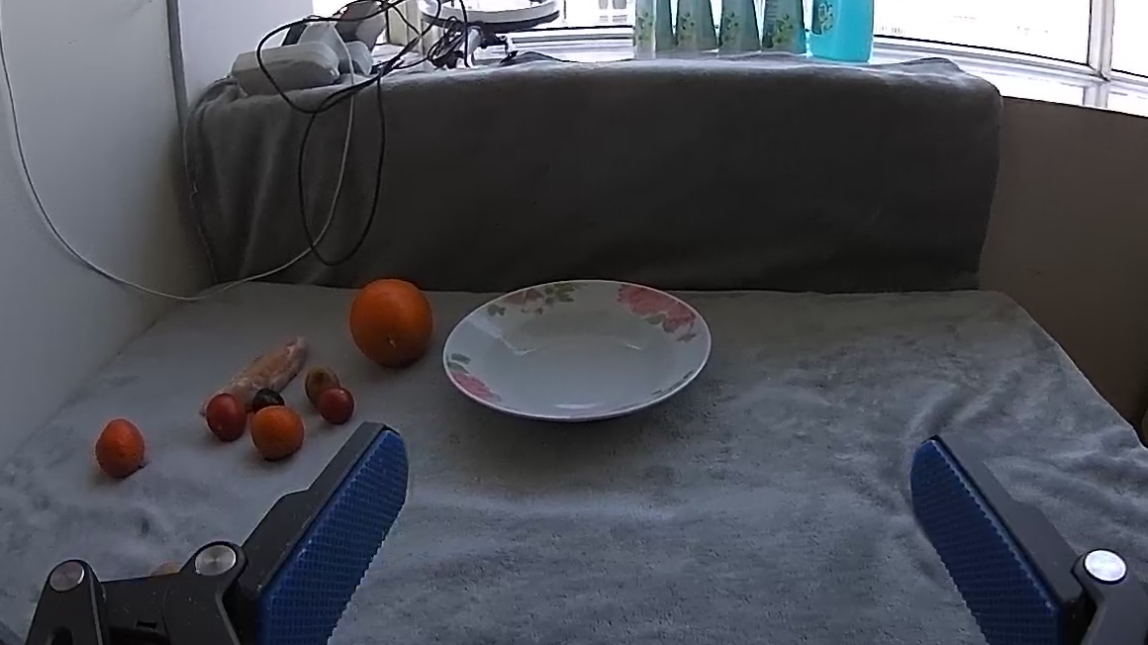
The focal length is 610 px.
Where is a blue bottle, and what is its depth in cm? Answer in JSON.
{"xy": [840, 3], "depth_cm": 73.8}
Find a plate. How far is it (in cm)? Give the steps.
Pixel: (554, 351)
Edge pixels: (443, 350), (709, 350)
Size in pixels = 709 − 443 = 266 px
Actual size ≈ 17.7 cm
Depth = focal length × actual size ÷ size in pixels = 610 × 17.7 ÷ 266 = 40.6 cm
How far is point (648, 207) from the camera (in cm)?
52.9
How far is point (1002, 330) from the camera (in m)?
0.442
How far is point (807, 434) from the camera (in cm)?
34.8
